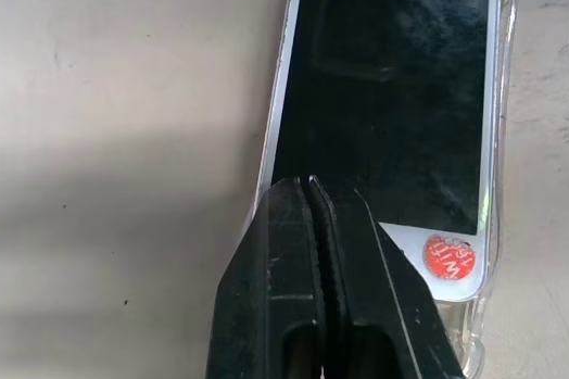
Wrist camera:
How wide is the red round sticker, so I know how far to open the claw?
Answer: 1.1 cm.
